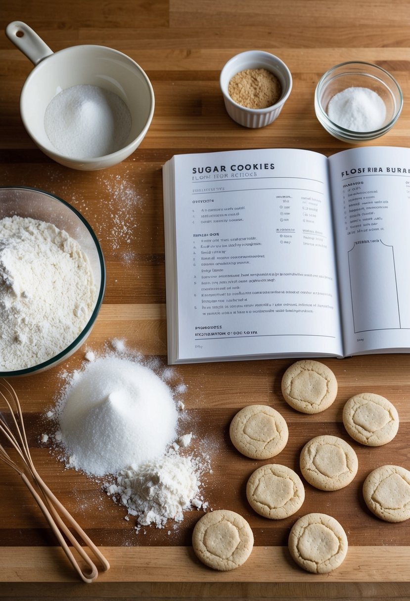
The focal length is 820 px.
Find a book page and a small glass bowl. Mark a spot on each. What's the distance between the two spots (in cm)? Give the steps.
Book page: pixel (254, 255), depth: about 85.6 cm
Small glass bowl: pixel (359, 80), depth: about 91.1 cm
Gap across the image: about 23.1 cm
Depth gap = 91.1 - 85.6 = 5.5 cm
Distance = sqrt(gap across the image^2 + depth gap^2) = sqrt(23.1^2 + 5.5^2) = 23.7 cm
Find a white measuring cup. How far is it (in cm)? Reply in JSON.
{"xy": [80, 74], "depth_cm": 87.6}
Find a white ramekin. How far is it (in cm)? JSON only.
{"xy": [254, 64], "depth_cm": 88.8}
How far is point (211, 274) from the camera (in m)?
0.855
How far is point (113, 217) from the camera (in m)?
0.884
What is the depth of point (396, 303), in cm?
83.9
